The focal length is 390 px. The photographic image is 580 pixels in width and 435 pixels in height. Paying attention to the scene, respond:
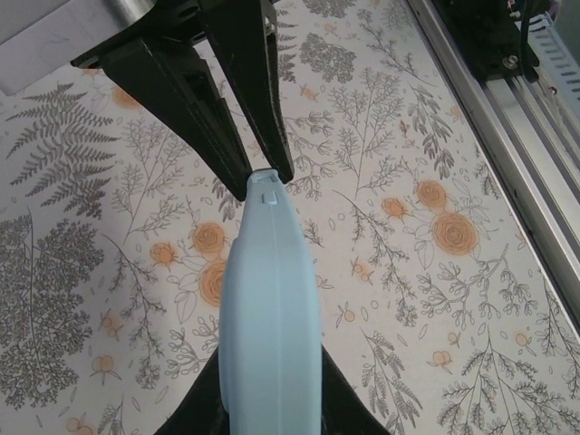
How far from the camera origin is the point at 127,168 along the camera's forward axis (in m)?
0.345

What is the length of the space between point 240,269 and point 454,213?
0.331 meters

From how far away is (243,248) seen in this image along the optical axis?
7.3cm

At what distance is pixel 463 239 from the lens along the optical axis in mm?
352

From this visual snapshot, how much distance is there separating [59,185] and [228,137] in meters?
0.244

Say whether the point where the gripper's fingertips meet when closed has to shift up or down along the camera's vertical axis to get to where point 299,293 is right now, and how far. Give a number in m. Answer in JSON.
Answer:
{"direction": "up", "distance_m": 0.021}

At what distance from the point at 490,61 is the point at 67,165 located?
1.431ft

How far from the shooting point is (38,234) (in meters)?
0.313

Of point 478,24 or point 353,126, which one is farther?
point 478,24

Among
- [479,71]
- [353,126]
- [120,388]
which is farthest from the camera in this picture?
[479,71]

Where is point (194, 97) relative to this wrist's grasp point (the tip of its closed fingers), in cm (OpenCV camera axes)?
(-3.2, -8.1, 5.6)

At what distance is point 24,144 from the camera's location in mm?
344

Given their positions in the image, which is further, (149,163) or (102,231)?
(149,163)

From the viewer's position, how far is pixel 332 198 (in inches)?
13.94

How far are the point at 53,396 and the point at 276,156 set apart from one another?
0.814 ft

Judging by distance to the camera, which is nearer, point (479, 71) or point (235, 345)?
point (235, 345)

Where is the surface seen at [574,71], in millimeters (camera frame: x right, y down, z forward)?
(304, -157, 440)

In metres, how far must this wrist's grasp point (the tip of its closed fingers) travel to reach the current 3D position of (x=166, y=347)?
0.223

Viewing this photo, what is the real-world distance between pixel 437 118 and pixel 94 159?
33.4 cm

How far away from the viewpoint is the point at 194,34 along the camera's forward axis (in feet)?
0.529

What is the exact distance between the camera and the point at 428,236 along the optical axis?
0.349 m

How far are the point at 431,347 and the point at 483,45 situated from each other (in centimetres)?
32.4

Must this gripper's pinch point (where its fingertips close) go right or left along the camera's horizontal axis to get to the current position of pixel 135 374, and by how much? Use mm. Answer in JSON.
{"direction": "left", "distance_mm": 108}

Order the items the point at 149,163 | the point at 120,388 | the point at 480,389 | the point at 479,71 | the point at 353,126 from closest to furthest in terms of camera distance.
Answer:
the point at 120,388, the point at 480,389, the point at 149,163, the point at 353,126, the point at 479,71

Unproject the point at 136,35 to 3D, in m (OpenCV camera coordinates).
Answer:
(-0.054, -0.063, 0.132)

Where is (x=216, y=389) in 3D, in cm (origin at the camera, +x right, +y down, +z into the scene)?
(-1.2, 2.9, 6.5)

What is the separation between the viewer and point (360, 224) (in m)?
0.347
